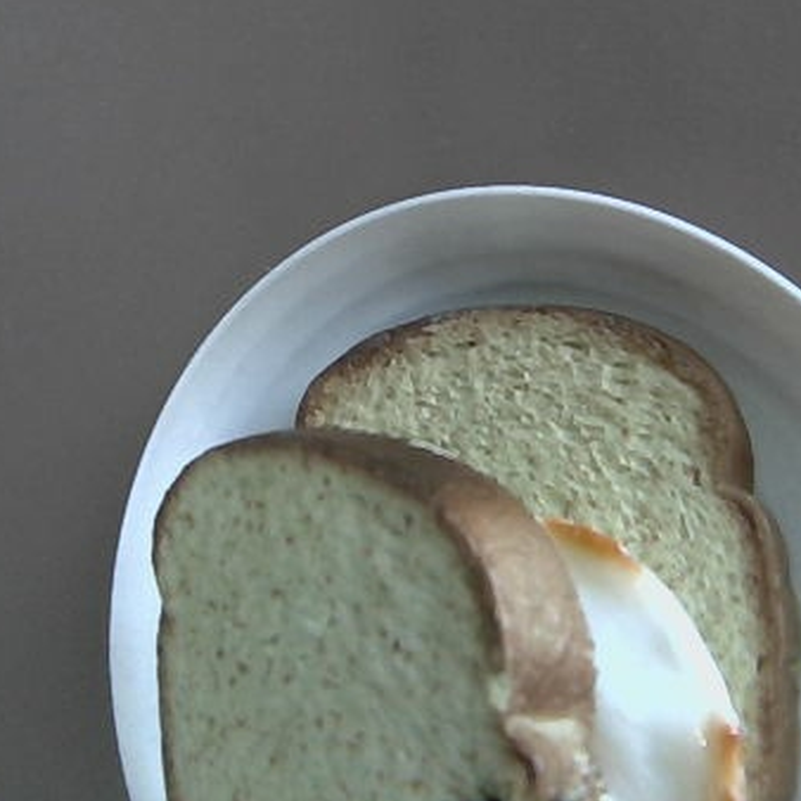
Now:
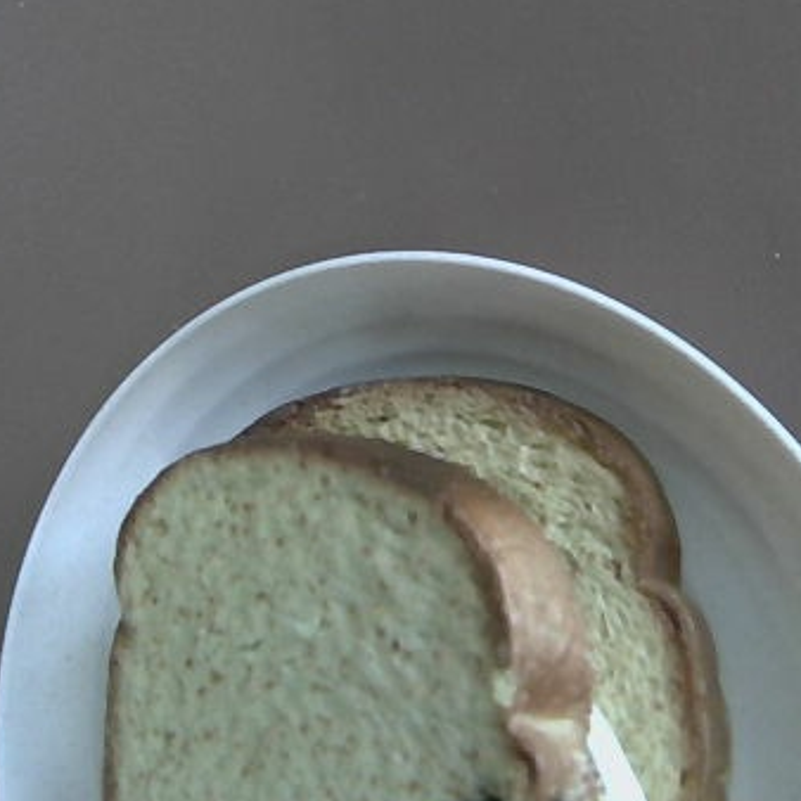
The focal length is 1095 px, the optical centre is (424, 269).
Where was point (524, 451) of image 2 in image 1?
[607, 369]
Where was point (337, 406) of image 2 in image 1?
[428, 333]
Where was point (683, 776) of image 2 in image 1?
[760, 662]
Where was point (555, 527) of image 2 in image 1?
[637, 438]
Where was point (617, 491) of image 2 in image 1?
[695, 404]
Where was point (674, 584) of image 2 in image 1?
[748, 489]
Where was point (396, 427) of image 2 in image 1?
[485, 351]
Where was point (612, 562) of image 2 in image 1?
[691, 469]
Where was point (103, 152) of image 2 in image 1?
[195, 104]
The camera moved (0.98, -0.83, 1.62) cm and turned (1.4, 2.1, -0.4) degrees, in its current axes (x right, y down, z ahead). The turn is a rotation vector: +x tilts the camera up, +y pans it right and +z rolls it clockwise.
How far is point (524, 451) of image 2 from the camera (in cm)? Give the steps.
In image 1: (607, 369)
Lens distortion: small
Corrected for the turn = (607, 369) rotated by (-1.4, -2.1, 0.4) degrees = (566, 397)
Shift in y = 397 - 451 = -54 px
Pixels from centre = 397 - 269 = 128 px
Depth = (focal length · move down - pixels from centre · move ahead) / shift = (1095 · (-0.83) - 128 · 1.62) / (-54) = (-908.85 - 207.36) / (-54) = -1116.21 / (-54) = 20.7 cm
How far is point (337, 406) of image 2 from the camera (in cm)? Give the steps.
In image 1: (428, 333)
Lens distortion: small
Corrected for the turn = (428, 333) rotated by (-1.4, -2.1, 0.4) degrees = (387, 360)
Shift in x = 387 - 337 = 50 px
Pixels from centre = 387 - 424 = -37 px
Depth = (focal length · move right - pixels from centre · move ahead) / shift = (1095 · 0.98 - (-37) · 1.62) / 50 = (1073.1 - (-59.94)) / 50 = 1133.04 / 50 = 22.7 cm
